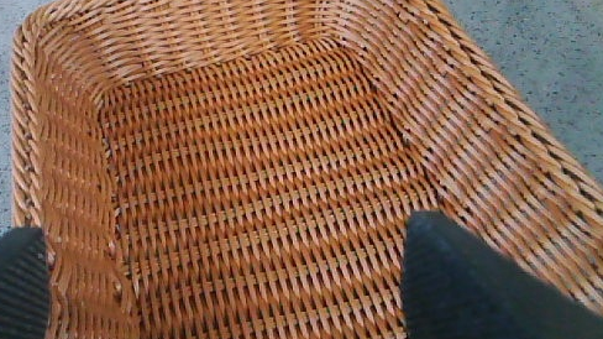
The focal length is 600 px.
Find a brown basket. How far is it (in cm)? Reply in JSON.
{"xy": [235, 126], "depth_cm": 37.4}
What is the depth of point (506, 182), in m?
0.291
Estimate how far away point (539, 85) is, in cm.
39.0
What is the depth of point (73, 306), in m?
0.258
